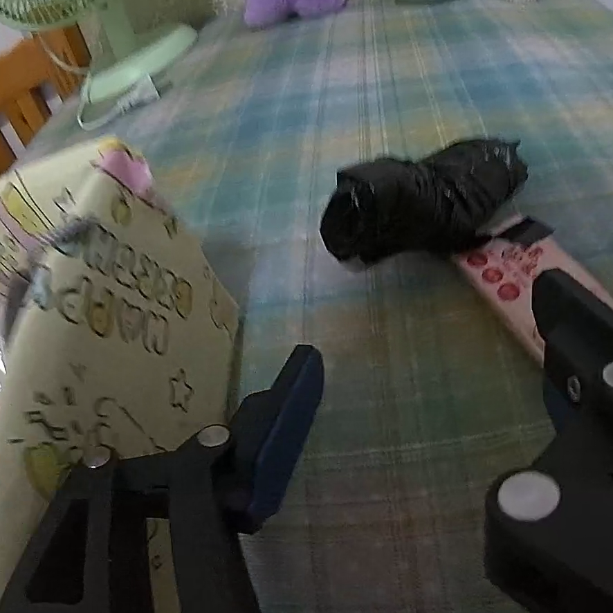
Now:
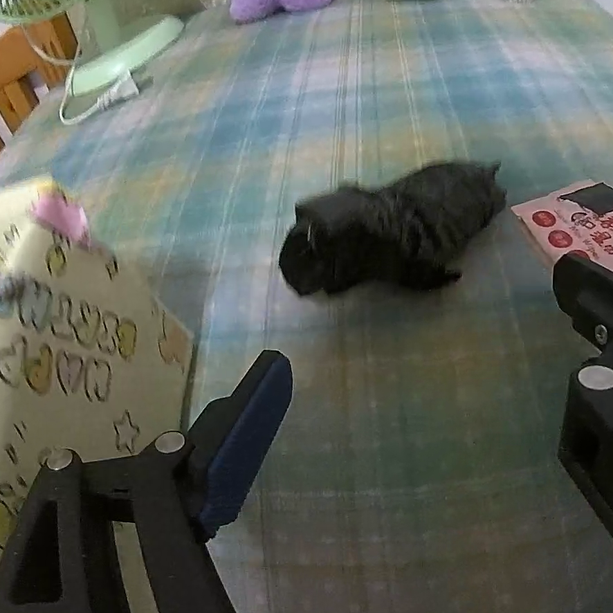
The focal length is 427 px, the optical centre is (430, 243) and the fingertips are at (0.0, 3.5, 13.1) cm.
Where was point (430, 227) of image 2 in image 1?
[460, 194]
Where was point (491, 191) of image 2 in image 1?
[514, 163]
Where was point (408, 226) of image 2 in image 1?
[441, 192]
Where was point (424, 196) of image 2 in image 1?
[453, 167]
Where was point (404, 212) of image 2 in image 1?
[437, 179]
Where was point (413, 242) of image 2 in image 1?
[446, 207]
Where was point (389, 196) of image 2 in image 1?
[422, 165]
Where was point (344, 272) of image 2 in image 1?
[381, 237]
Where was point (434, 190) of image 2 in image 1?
[462, 162]
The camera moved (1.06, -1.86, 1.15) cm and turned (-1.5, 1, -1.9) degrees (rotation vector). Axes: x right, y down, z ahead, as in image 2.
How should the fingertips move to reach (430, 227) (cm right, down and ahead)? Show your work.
Match in image 1: (460, 194)
Lens distortion: small
With the camera's turn undone = (460, 194) rotated by (1.5, -1, 1.9) degrees = (454, 184)
Shift in y = 184 - 227 = -43 px
Pixels from centre = 184 - 243 = -59 px
Depth = (focal length * move down - pixels from centre * move ahead) / shift = (427 * (-1.86) - (-59) * 1.15) / (-43) = (-794.22 - (-67.85)) / (-43) = -726.37 / (-43) = 16.9 cm
Right of the camera = (x - centre x) * depth / focal length = (430 - 430) * 16.9 / 427 = 0.0 cm
Down from the camera = (y - centre y) * depth / focal length = (227 - 243) * 16.9 / 427 = -0.6 cm
Offset = (right, down, depth) - fingertips = (0.0, -0.6, 16.9) - (0.0, 3.5, 13.1) = (0.0, -4.1, 3.8) cm
Would closing now pinch that exact spot? no
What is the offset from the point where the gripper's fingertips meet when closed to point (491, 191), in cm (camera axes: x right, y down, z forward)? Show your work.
Match in image 1: (514, 163)
Lens distortion: small
With the camera's turn undone = (514, 163) rotated by (1.5, -1, 1.9) degrees = (509, 154)
Shift in y = 154 - 191 = -37 px
Pixels from centre = 154 - 243 = -89 px
Depth = (focal length * move down - pixels from centre * move ahead) / shift = (427 * (-1.86) - (-89) * 1.15) / (-37) = (-794.22 - (-102.35)) / (-37) = -691.87 / (-37) = 18.7 cm
Right of the camera = (x - centre x) * depth / focal length = (491 - 430) * 18.7 / 427 = 2.7 cm
Down from the camera = (y - centre y) * depth / focal length = (191 - 243) * 18.7 / 427 = -2.3 cm
Offset = (right, down, depth) - fingertips = (2.7, -2.3, 18.7) - (0.0, 3.5, 13.1) = (2.7, -5.8, 5.6) cm
Would closing now pinch that exact spot? no
